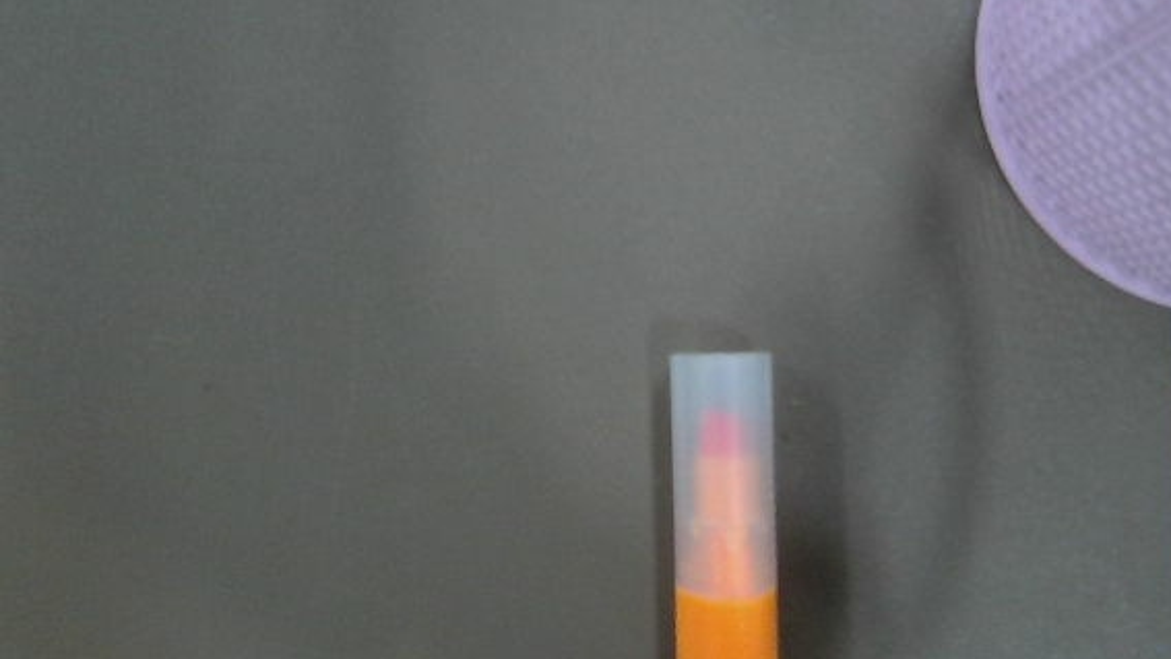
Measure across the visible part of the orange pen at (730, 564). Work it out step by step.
Real size ~ 1.5 cm
Opposite edges: (676, 566), (776, 564)
Apparent size = sqrt((776 - 676)**2 + (566 - 564)**2) = 100 px
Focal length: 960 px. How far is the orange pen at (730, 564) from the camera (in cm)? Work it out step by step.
Distance = focal length * real size / apparent size = 960 * 1.5 / 100 = 14.4 cm
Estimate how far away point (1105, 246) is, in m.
0.147
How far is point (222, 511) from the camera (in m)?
0.157
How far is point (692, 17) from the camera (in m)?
0.159
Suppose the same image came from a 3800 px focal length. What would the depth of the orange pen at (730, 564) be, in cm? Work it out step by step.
Distance = focal length * real size / apparent size = 3800 * 1.5 / 100 = 57.0 cm
